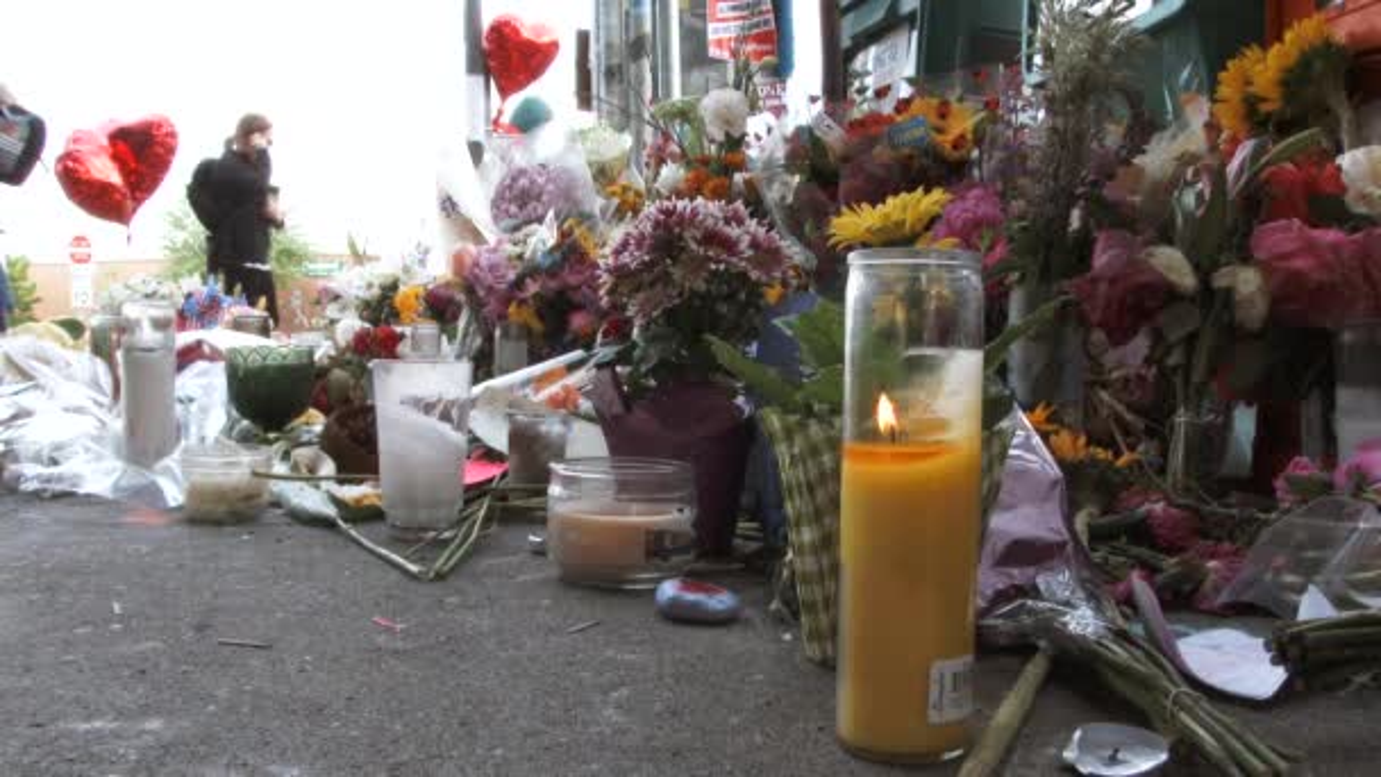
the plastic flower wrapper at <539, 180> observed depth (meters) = 3.35
